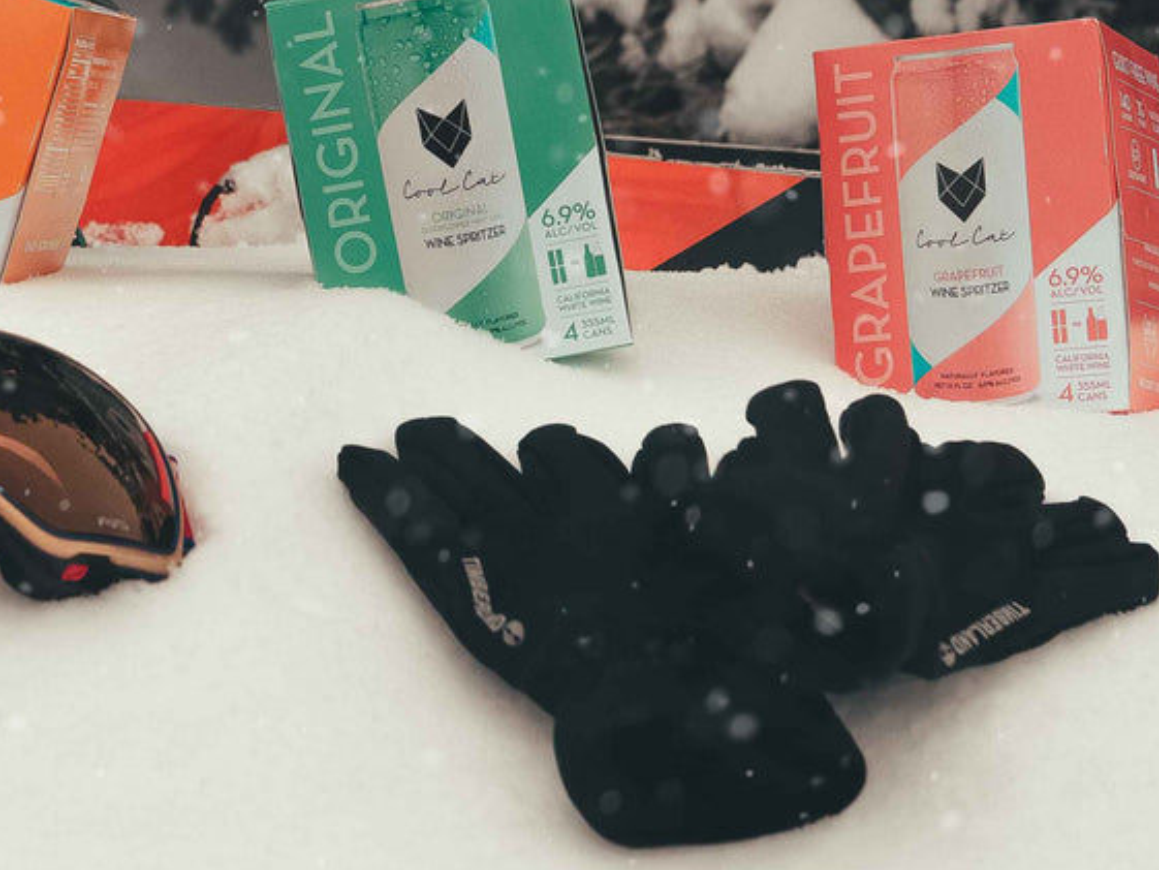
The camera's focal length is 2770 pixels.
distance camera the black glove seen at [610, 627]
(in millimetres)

749 millimetres, roughly.

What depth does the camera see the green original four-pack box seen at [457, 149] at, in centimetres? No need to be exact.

I'd say 100 centimetres.

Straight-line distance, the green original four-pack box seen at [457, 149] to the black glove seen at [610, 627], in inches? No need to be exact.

It comes to 11 inches.

